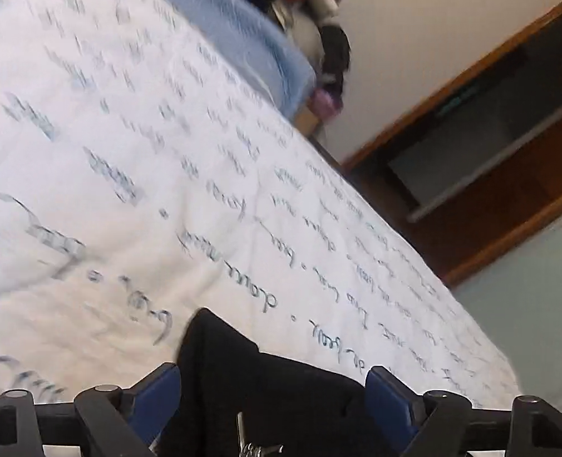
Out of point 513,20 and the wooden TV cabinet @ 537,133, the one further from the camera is the wooden TV cabinet @ 537,133.
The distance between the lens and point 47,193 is 0.18 m.
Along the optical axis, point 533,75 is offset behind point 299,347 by 2.84 m.
